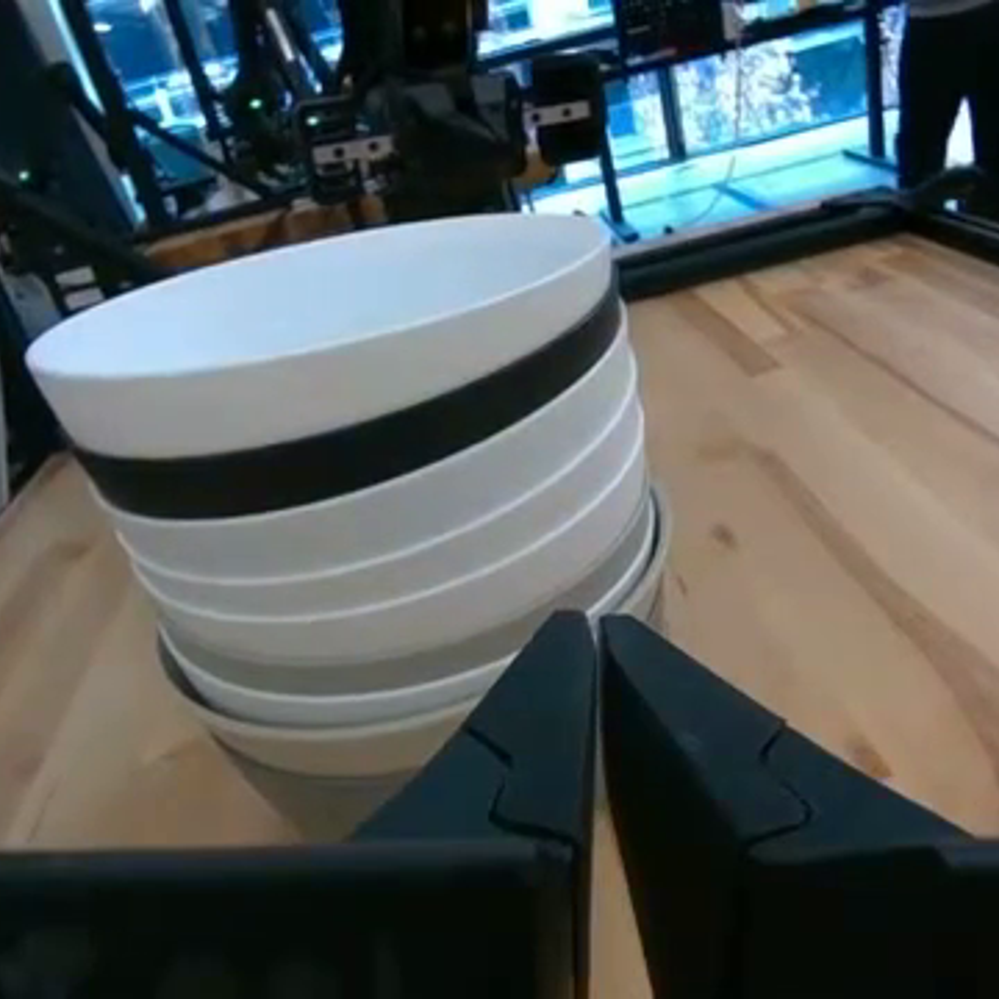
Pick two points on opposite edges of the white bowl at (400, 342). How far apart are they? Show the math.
True span ≈ 13.3 cm
Edges: (50, 404), (613, 263)
Apparent span = √((613 - 50)² + (404 - 263)²) = 580 px
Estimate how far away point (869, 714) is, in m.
0.291
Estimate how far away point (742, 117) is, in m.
4.376
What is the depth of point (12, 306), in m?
0.690
